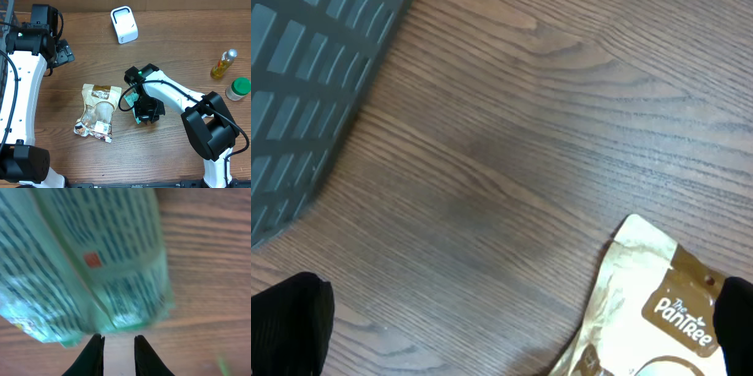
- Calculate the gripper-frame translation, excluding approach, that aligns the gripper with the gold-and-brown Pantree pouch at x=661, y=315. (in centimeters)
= right: 10.8 / down: 16.4
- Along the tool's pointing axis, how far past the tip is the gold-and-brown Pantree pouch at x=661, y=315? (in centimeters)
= 14.3
